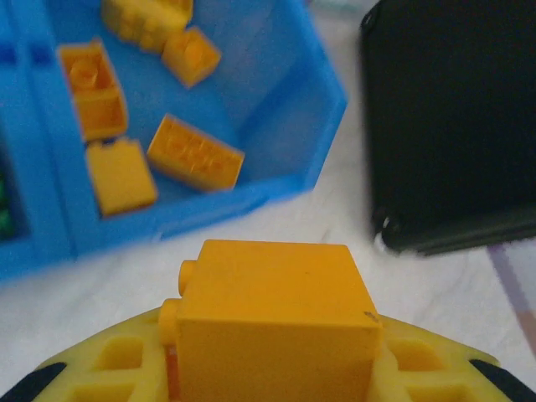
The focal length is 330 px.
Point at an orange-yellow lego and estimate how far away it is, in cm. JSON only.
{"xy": [182, 152], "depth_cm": 22.9}
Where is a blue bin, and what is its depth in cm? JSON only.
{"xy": [272, 100], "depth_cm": 23.0}
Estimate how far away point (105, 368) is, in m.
0.063
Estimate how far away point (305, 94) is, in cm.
20.4
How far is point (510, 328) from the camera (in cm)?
39.0
